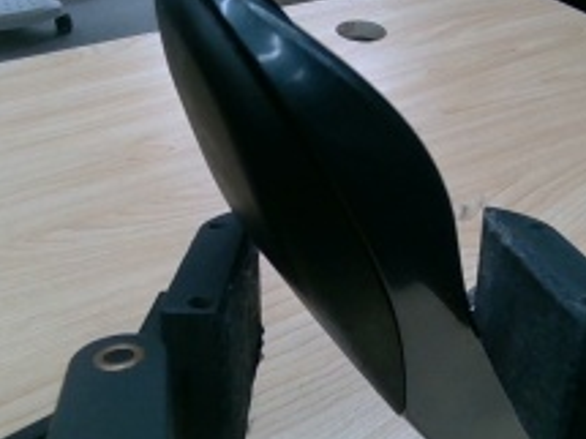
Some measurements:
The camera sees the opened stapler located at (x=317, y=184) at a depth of 0.072 m.
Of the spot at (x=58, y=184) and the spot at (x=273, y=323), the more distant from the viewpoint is the spot at (x=58, y=184).
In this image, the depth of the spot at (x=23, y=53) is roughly 1.750 m.
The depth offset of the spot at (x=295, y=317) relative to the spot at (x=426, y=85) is -0.190 m.
